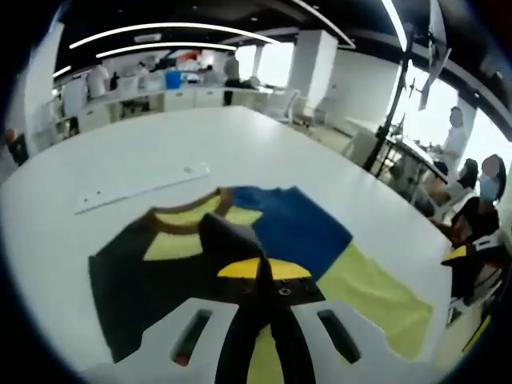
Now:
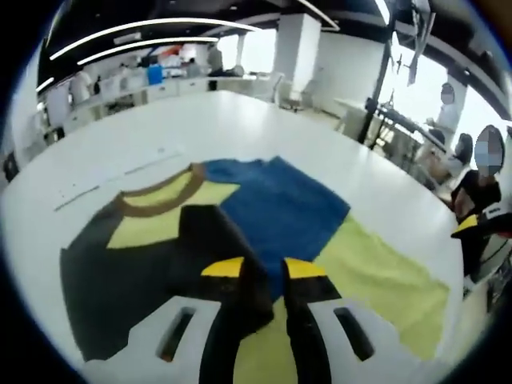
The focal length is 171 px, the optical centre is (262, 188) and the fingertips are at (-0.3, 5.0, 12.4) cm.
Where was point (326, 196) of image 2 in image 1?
[333, 225]
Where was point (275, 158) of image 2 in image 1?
[293, 188]
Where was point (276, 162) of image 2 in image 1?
[293, 191]
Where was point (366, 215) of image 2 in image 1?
[365, 243]
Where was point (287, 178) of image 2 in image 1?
[302, 206]
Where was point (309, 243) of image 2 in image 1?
[317, 264]
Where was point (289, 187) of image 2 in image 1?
[302, 214]
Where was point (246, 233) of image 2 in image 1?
[266, 249]
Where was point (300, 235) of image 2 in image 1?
[310, 257]
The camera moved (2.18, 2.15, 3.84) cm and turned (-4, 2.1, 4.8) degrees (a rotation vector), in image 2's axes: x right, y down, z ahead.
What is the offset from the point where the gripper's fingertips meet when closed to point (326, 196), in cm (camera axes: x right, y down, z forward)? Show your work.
Same point in image 1: (333, 225)
Lens distortion: too large to triangulate
Estimated depth ≈ 21.3 cm
Right of the camera ≈ 8.5 cm
Down from the camera ≈ 1.1 cm
Offset = (right, down, depth) − fingertips = (8.5, 1.1, 21.3) − (-0.3, 5.0, 12.4) = (8.8, -3.9, 8.9) cm
If I closed now, would that point be between the fingertips? no
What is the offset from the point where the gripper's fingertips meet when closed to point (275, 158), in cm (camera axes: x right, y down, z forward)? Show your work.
Same point in image 1: (293, 188)
Lens distortion: small
Without the rotation = (293, 188) rotated by (4, -2.1, -4.8) degrees = (286, 174)
Shift in y = 174 − 158 = 16 px
Pixels from centre = 174 − 188 = -14 px
Depth = (focal length × move down − pixels from centre × move ahead) ÷ shift = (171 × 2.15 − (-14) × 3.84) ÷ 16 = (367.65 − (-53.76)) ÷ 16 = 421.41 ÷ 16 = 26.3 cm
Right of the camera = (x − centre x) × depth ÷ focal length = (275 − 262) × 26.3 ÷ 171 = 2.0 cm
Down from the camera = (y − centre y) × depth ÷ focal length = (158 − 188) × 26.3 ÷ 171 = -4.6 cm
Offset = (right, down, depth) − fingertips = (2.0, -4.6, 26.3) − (-0.3, 5.0, 12.4) = (2.3, -9.6, 13.9) cm
If I closed now, would that point be between the fingertips? no
